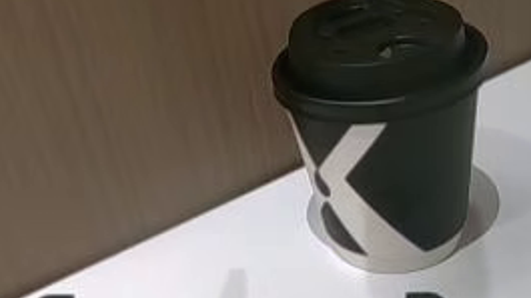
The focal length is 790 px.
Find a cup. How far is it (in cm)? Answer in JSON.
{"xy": [379, 69], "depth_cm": 29.5}
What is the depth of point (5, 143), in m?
0.365
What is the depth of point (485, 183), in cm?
39.7
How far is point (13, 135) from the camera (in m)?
0.365
